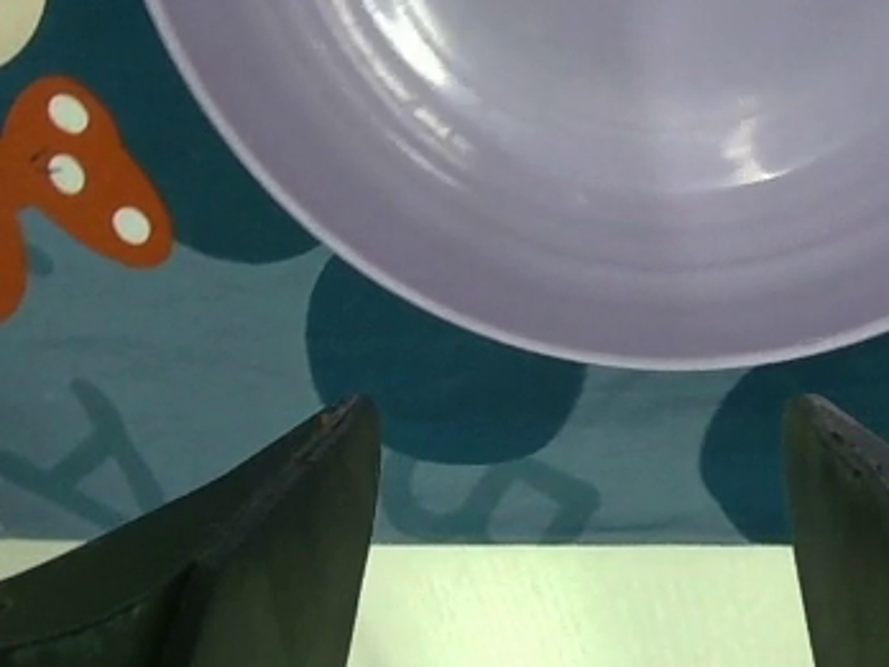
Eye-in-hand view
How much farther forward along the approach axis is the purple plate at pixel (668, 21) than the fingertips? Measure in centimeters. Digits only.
9.0

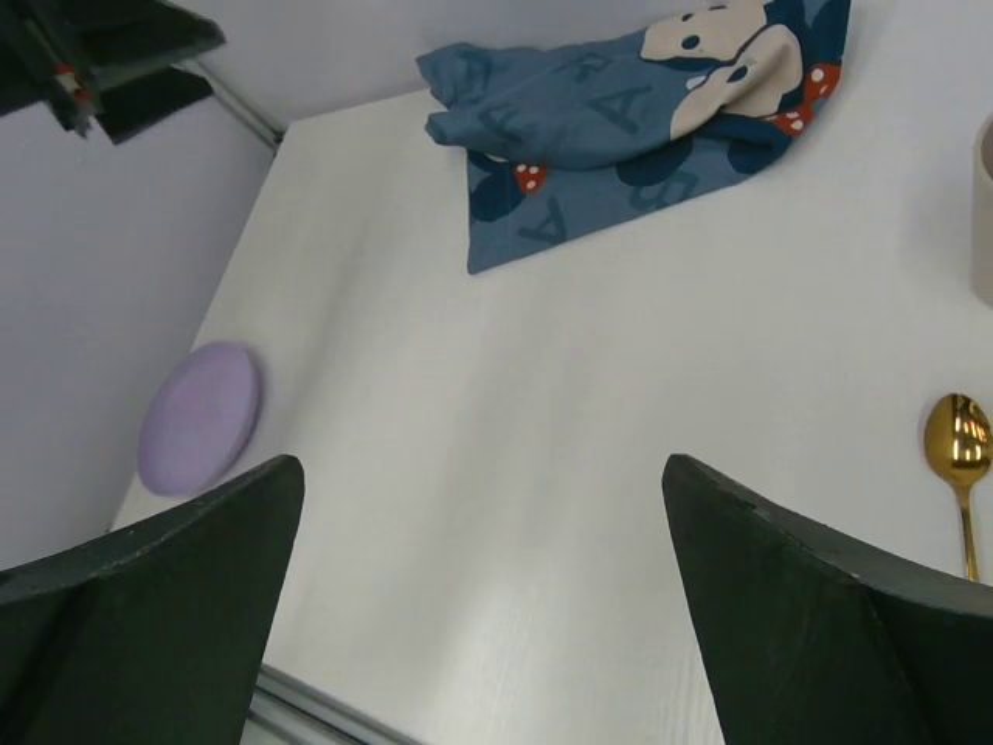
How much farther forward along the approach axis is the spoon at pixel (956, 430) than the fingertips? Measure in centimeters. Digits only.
12.2

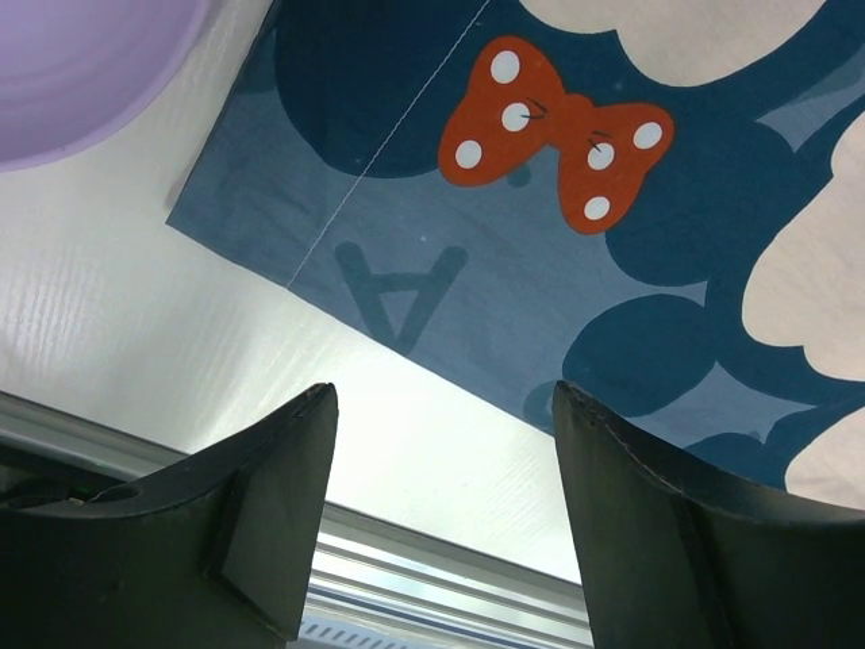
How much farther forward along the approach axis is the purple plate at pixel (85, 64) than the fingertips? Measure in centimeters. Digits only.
8.2

